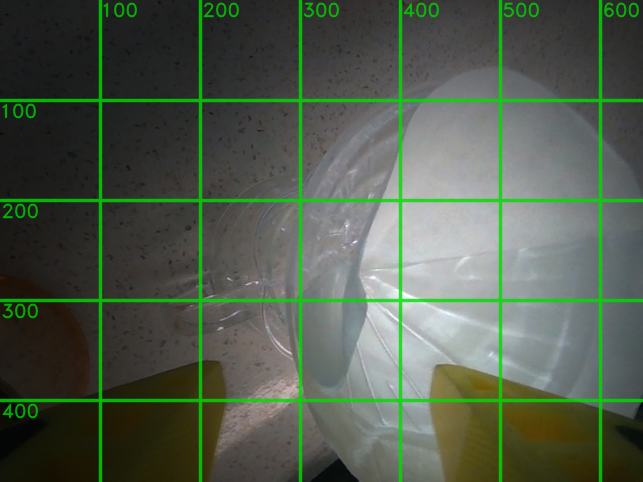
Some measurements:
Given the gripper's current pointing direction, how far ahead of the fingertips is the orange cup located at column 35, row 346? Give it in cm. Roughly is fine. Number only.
9
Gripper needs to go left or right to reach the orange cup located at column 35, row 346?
left
